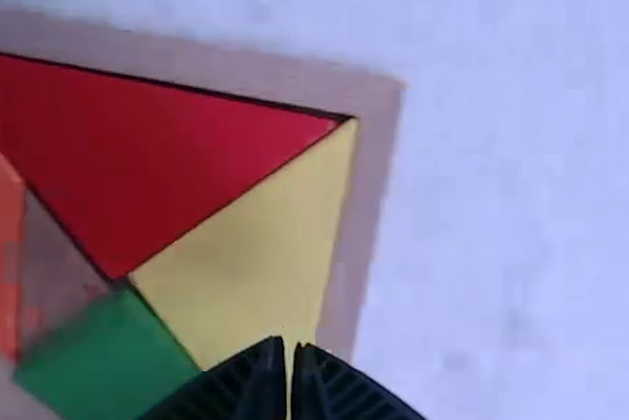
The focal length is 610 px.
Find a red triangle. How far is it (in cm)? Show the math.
Location: (131, 160)
Edge pixels: (95, 263), (130, 79)
Size in pixels = sqrt((130 - 95)^2 + (263 - 79)^2) = 187 px
Actual size: about 4.4 cm
Depth = focal length * actual size / size in pixels = 610 * 4.4 / 187 = 14.4 cm
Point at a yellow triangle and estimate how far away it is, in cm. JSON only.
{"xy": [242, 279], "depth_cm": 14.9}
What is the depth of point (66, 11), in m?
0.139
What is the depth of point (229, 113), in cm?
13.9
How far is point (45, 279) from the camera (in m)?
0.149
